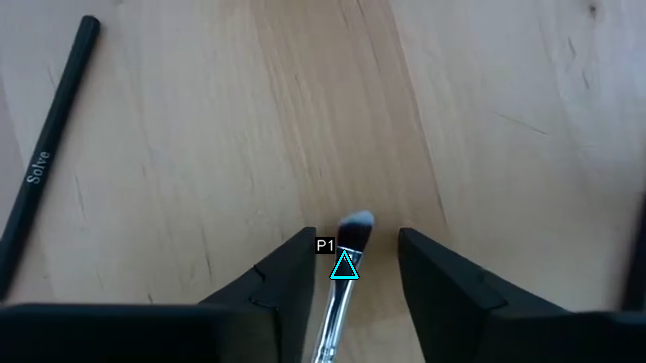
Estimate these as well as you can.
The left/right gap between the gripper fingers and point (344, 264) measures 4 mm left.
